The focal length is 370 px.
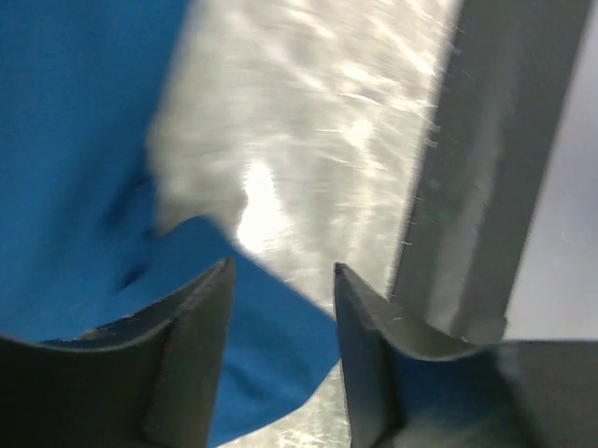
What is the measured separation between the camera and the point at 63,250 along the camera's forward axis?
0.647 ft

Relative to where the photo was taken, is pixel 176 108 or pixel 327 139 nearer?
pixel 176 108

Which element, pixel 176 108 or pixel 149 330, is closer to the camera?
pixel 149 330

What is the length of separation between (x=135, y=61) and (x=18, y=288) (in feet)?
0.45

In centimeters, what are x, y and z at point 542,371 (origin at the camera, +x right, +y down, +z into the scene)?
(2.1, 1.3, 3.2)

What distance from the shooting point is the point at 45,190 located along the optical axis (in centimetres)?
18.7

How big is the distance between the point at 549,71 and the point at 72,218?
34.0 centimetres

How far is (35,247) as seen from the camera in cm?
19.2

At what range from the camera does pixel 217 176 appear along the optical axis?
0.708 ft

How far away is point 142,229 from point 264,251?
0.245 ft

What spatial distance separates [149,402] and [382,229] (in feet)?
0.71

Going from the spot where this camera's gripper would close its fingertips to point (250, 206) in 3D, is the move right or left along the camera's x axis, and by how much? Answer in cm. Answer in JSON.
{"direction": "left", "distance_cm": 2.3}

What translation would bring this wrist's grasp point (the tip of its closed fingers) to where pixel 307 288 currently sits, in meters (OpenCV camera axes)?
(0.013, 0.026, 0.104)

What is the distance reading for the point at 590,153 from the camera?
1.020 feet

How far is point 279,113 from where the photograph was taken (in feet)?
0.72

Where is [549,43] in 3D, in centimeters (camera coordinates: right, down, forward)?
(18.6, -13.5, 26.6)

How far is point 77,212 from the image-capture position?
0.638 feet

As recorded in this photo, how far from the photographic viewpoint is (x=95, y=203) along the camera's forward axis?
197 millimetres

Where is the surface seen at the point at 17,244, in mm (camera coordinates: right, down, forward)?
(-147, 9, 189)

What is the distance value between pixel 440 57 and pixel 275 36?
11.5 cm

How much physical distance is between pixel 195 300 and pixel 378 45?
0.665 feet

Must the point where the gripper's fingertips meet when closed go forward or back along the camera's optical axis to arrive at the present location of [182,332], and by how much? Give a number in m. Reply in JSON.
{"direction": "back", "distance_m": 0.065}

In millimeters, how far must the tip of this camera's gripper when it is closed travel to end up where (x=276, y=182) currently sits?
91

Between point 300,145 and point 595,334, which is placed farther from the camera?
point 595,334

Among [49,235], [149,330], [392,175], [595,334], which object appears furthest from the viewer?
[595,334]

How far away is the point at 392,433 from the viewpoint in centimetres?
6.6

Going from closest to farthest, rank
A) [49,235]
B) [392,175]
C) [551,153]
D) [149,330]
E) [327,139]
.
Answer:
[149,330]
[49,235]
[327,139]
[392,175]
[551,153]
